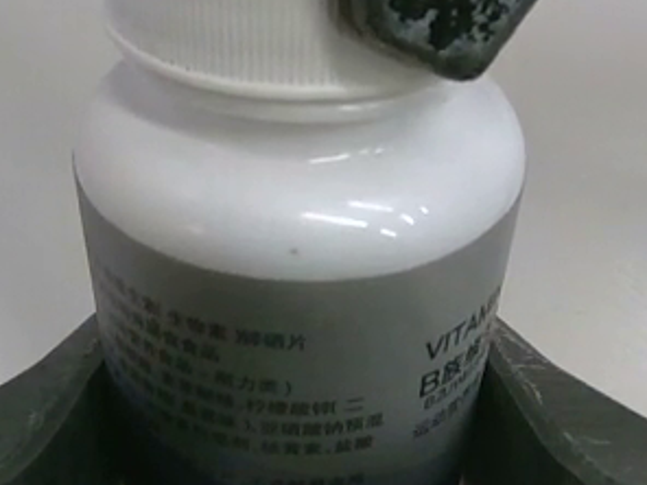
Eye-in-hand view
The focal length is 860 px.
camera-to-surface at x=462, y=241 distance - 88 millimetres
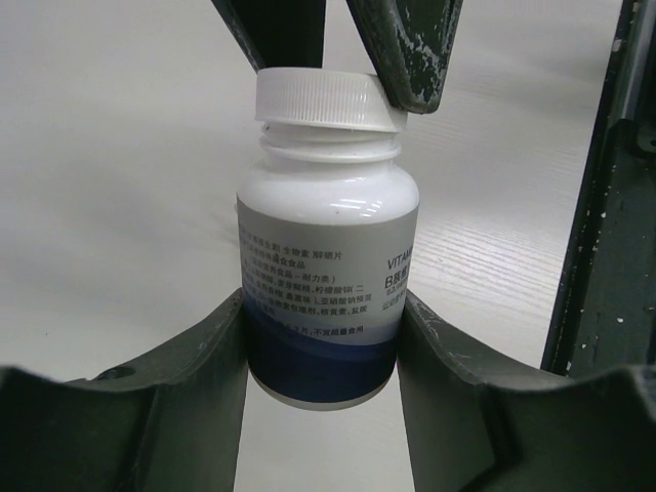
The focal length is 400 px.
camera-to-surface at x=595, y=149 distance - 367 millimetres
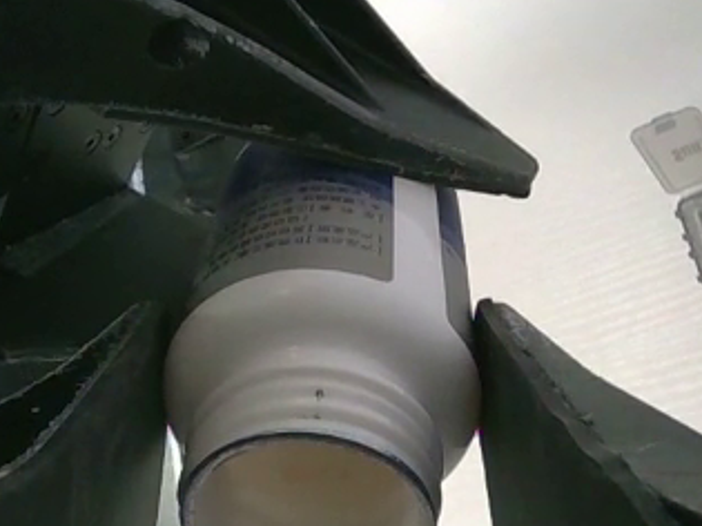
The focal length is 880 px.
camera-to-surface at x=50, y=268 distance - 166 millimetres
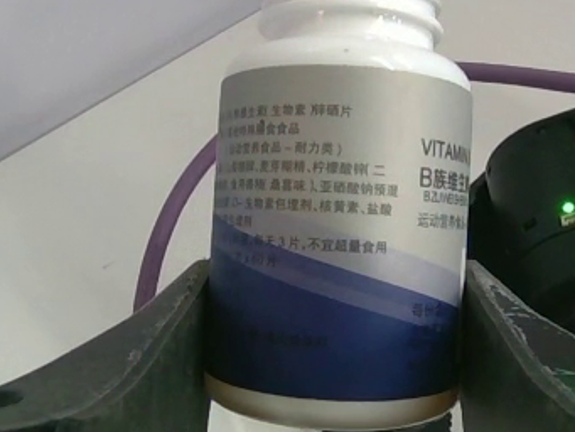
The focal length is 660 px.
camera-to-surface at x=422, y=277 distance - 113 millimetres
